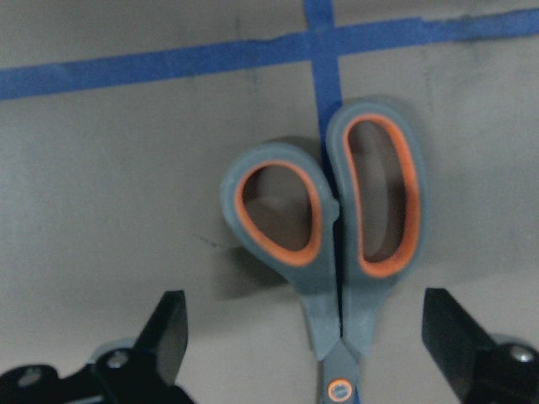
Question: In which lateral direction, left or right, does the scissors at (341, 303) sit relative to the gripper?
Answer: right

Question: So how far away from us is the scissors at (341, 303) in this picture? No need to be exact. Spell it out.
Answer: seventeen centimetres

